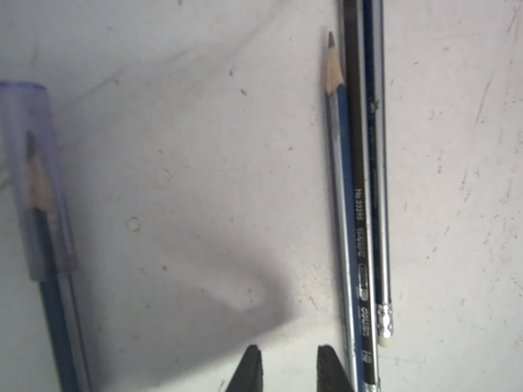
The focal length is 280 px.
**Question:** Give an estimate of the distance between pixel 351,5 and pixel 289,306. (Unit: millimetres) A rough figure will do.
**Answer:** Looks like 101 millimetres.

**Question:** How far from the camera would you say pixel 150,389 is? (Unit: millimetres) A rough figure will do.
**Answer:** Somewhere near 102 millimetres.

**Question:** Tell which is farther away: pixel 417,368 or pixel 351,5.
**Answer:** I think pixel 417,368.

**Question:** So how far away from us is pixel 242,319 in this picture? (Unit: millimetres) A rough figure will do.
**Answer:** It's 105 millimetres away.

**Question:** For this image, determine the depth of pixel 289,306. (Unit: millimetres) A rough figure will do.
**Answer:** Maybe 108 millimetres.

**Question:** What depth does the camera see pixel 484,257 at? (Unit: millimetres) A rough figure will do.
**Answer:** Maybe 127 millimetres.

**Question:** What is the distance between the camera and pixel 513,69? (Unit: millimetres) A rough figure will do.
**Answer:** Its depth is about 114 millimetres.

